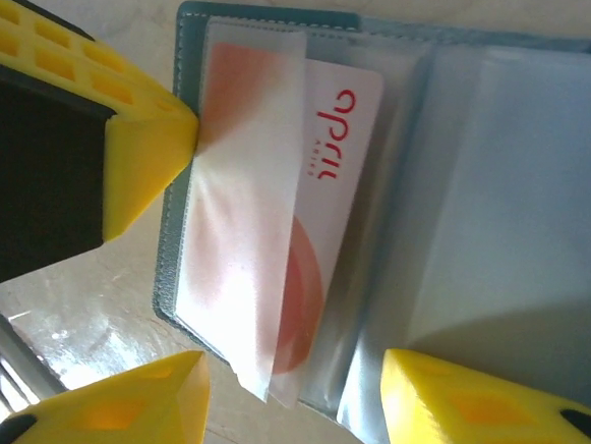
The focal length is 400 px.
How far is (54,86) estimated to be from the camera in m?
0.08

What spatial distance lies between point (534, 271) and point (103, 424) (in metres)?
0.09

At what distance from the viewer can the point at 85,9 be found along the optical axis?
5.47 inches

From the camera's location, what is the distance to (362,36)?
88 millimetres

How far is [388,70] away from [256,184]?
41mm

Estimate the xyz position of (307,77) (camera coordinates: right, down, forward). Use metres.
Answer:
(0.003, -0.033, 0.092)

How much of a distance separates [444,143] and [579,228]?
0.097 ft

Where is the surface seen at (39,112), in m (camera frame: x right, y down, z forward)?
(-0.047, -0.020, 0.072)

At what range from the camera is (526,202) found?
78mm

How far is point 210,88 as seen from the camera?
109 mm

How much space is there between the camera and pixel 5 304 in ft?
0.81

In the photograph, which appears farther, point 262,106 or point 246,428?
point 246,428

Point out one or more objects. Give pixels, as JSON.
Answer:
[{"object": "clear sleeve", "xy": [247, 229]}]

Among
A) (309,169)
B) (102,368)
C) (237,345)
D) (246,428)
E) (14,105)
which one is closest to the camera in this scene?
(14,105)

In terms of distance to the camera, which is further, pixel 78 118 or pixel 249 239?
pixel 249 239

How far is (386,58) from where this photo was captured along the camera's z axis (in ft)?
0.28

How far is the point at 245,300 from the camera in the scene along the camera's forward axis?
110mm

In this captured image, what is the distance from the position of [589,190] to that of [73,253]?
0.361ft
